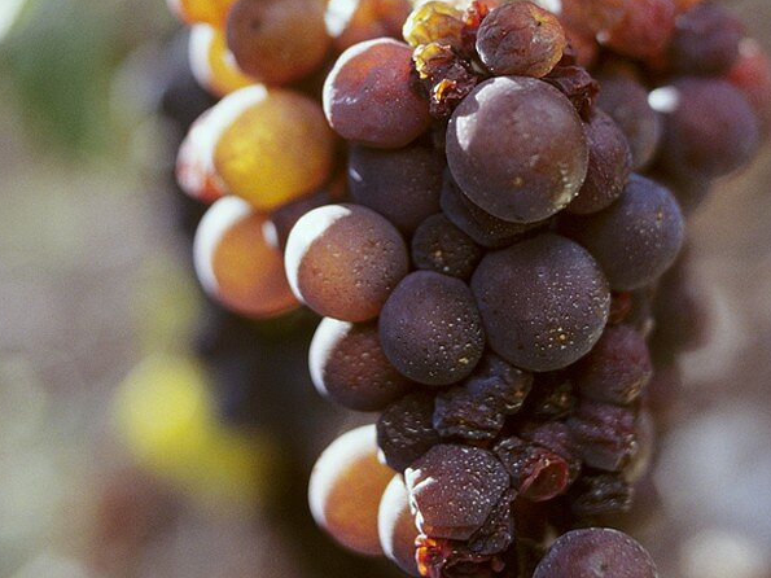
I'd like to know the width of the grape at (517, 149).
0.6 inches
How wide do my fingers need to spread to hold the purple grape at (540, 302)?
0.6 inches
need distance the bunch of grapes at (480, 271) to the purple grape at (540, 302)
0.4 inches
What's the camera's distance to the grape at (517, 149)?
6.6 inches
